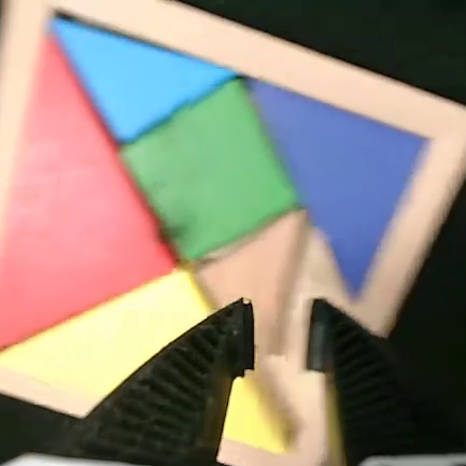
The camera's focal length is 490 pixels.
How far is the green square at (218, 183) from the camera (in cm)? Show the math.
True size ≈ 3.7 cm
Edges: (178, 112), (246, 233)
Size in pixels = √((246 - 178)² + (233 - 112)²) = 139 px
Depth = focal length · true size / size in pixels = 490 · 3.7 / 139 = 13.0 cm
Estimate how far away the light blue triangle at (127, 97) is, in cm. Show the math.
True size ≈ 2.6 cm
Edges: (115, 137), (145, 42)
Size in pixels = √((145 - 115)² + (137 - 42)²) = 100 px
Depth = focal length · true size / size in pixels = 490 · 2.6 / 100 = 12.7 cm
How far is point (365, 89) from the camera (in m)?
0.13
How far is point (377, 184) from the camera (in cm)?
13.2
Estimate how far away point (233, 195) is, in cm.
13.4
